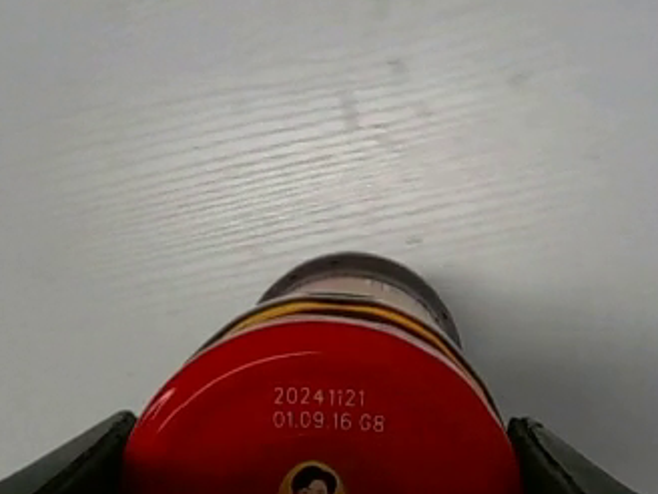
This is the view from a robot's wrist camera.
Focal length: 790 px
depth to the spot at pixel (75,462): 11 cm.
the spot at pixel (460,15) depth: 29 cm.
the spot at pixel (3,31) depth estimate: 33 cm.
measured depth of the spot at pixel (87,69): 32 cm.
